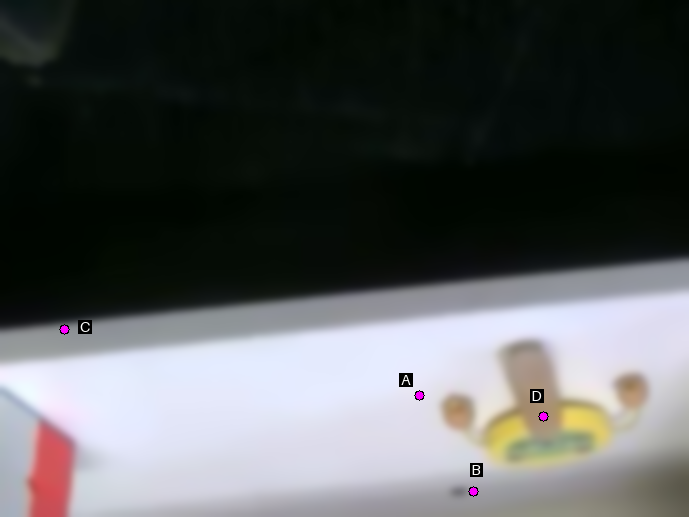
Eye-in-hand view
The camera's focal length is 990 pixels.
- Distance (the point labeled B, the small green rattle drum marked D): 0.100 meters
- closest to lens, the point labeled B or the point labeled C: the point labeled C
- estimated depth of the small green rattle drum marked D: 0.369 meters
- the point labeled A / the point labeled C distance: 0.125 meters
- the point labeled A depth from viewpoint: 0.373 meters
